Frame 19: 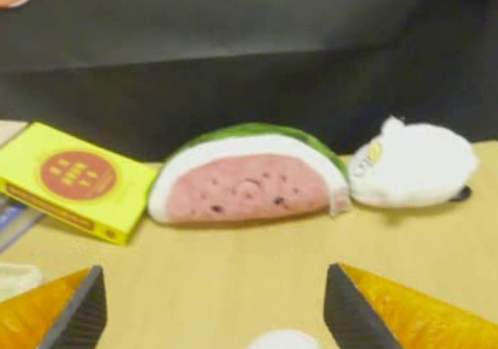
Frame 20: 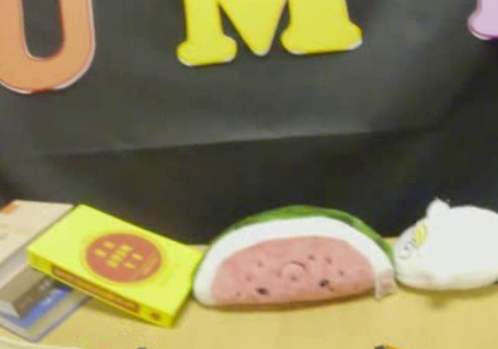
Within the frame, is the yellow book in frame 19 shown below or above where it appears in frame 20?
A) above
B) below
A
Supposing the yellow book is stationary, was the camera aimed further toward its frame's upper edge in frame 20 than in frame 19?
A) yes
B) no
A
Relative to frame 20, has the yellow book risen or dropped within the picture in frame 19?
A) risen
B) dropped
A
